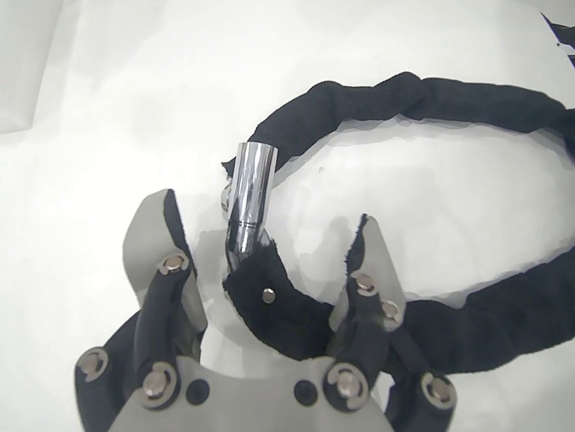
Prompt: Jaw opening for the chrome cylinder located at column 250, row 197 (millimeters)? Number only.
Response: 18

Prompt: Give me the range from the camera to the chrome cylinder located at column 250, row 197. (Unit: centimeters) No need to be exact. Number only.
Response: 11

